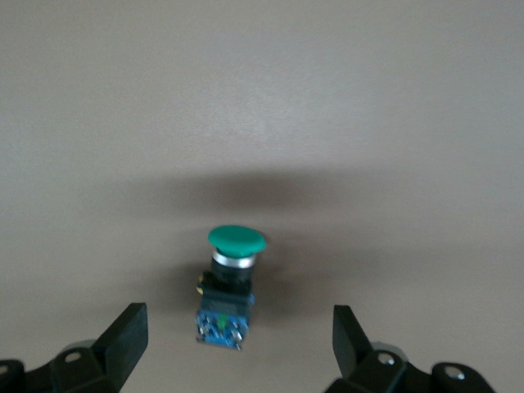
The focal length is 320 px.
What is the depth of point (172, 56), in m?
0.216
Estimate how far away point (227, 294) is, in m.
0.208
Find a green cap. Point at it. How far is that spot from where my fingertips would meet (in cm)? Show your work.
Where the fingertips would meet: at (243, 313), depth ≈ 16.4 cm
Green cap: at (235, 241), depth ≈ 20.4 cm
Forward = object depth - fingertip depth = 20.4 - 16.4 = 4.0 cm
Right of the fingertips ≈ -0.8 cm
Down from the fingertips ≈ -3.1 cm
Distance = sqrt(forward^2 + right^2 + down^2) = sqrt(4.0^2 + (-0.8)^2 + (-3.1)^2) = 5.1 cm
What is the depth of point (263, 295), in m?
0.239
